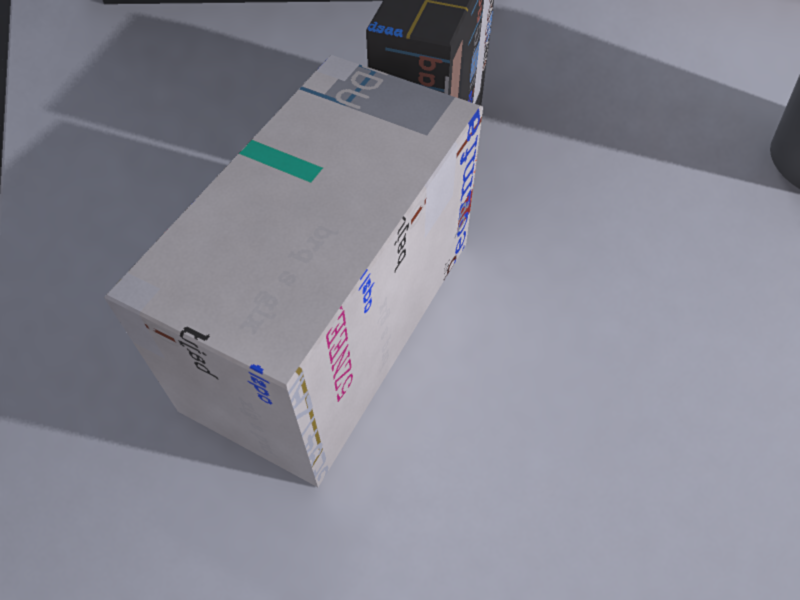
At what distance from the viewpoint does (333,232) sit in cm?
19.9

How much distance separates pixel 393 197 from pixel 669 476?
0.136 m

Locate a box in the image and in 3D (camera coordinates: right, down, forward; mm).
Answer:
(307, 263), at (-26, -10, 193)

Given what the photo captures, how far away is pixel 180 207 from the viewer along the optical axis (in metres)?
0.306

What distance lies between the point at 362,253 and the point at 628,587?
135 millimetres

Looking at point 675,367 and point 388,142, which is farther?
point 675,367

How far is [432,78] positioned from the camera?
24.3 centimetres

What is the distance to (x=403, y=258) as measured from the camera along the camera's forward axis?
0.217m

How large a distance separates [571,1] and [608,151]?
0.123m

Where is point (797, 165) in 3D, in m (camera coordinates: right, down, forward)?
(0.178, -0.060, 0.305)

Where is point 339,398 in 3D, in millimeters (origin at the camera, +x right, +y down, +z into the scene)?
(-19, 31, 214)

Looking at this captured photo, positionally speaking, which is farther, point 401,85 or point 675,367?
point 675,367

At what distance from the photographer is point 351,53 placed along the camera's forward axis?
14.47 inches

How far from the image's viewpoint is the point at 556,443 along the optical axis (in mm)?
243

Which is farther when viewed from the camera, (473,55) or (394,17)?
(473,55)

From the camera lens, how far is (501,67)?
360 millimetres

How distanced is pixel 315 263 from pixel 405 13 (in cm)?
10.6

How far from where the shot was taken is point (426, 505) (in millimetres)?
230
